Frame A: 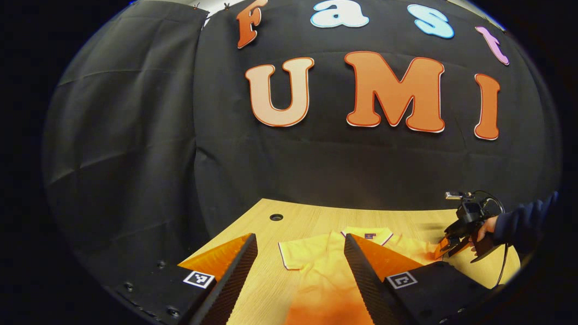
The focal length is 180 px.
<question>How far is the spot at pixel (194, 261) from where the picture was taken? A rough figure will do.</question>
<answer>It's about 0.09 metres away.</answer>
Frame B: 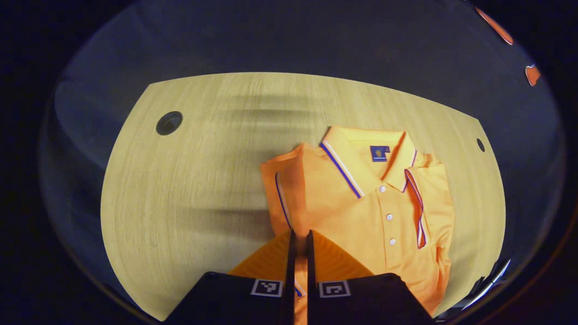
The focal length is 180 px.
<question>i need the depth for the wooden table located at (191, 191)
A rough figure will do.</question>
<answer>It's about 0.22 metres away.</answer>
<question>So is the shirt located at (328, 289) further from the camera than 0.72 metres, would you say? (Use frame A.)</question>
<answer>no</answer>
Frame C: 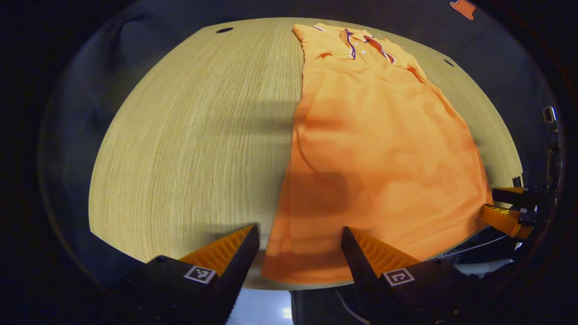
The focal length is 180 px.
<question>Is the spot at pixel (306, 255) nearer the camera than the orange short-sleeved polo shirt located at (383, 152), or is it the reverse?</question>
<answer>The closer one is the spot at pixel (306, 255).</answer>
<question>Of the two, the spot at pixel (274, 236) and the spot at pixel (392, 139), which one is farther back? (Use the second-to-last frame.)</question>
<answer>The spot at pixel (392, 139), it's more distant.</answer>
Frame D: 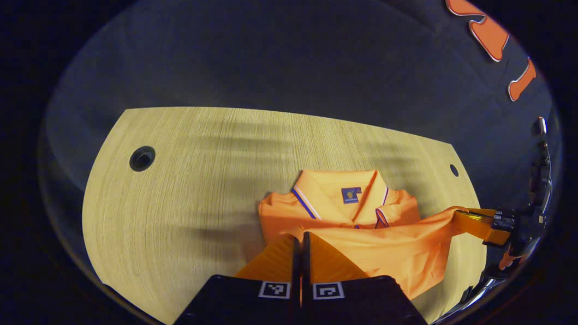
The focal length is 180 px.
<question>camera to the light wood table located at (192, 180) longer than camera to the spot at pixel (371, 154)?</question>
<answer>no</answer>
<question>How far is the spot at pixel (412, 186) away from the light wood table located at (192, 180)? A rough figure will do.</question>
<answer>roughly 0.43 metres</answer>
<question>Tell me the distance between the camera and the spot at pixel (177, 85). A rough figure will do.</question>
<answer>Somewhere near 0.26 metres.</answer>
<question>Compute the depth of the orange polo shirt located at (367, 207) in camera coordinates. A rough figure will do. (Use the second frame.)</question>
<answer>Looks like 0.21 metres.</answer>
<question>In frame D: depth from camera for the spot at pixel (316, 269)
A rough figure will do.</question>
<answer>0.09 metres, roughly.</answer>
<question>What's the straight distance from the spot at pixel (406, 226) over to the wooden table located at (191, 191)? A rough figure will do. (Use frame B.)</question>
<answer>Best guess: 0.32 metres.</answer>
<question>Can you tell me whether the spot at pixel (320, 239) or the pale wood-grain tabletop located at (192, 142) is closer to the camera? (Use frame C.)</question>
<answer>The spot at pixel (320, 239) is in front.</answer>
